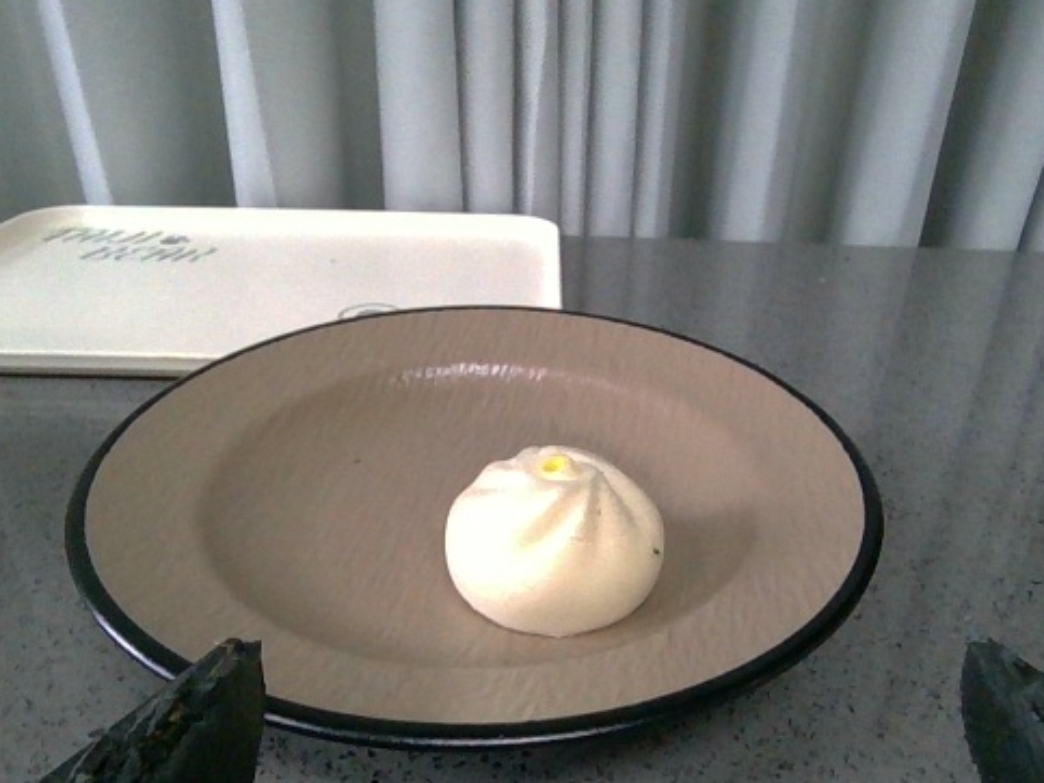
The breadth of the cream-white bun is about six centimetres.
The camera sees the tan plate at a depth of twenty-seven centimetres.
